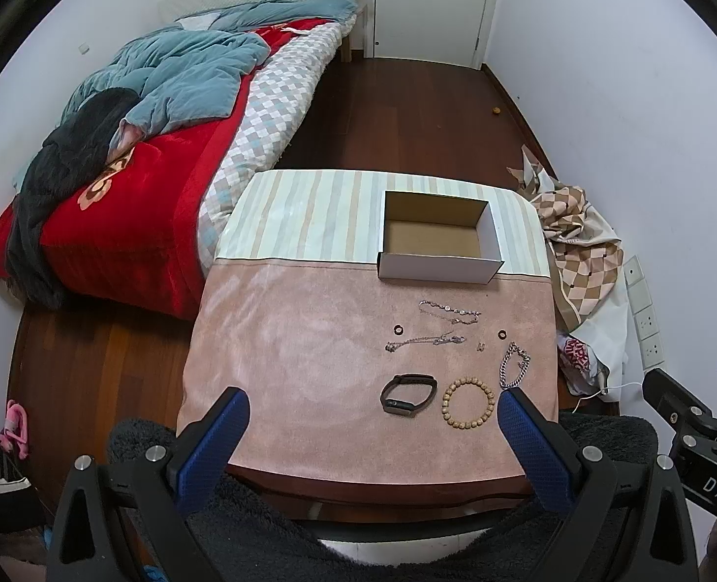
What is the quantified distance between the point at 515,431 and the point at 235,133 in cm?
76.6

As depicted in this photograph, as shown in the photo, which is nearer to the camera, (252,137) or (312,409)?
(312,409)

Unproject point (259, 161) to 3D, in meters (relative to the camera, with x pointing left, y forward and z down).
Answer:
(0.225, 0.610, -0.292)

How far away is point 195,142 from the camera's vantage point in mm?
571

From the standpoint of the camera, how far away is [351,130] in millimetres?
1351

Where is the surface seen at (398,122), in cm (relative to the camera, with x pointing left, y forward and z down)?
(-20.1, 138.9, -88.3)

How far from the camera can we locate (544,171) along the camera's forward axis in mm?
901

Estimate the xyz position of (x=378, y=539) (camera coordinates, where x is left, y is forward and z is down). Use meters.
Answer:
(-0.023, 0.311, 0.342)

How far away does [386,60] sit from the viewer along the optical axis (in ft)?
6.04

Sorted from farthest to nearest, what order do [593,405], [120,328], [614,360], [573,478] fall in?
1. [120,328]
2. [593,405]
3. [614,360]
4. [573,478]

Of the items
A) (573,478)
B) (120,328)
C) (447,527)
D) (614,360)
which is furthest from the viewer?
(120,328)

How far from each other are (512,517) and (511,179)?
134.5cm

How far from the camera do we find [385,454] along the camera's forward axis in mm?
351

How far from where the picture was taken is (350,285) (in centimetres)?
46.1

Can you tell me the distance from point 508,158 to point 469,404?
136.5 centimetres

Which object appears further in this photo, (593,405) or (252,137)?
(593,405)

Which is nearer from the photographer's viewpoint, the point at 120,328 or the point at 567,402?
the point at 567,402

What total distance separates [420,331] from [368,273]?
0.12m

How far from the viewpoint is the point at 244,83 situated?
69.3 centimetres

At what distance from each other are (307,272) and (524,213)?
0.43 meters

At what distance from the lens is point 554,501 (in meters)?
0.06

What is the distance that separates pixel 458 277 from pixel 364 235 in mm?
170

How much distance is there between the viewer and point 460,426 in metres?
0.36
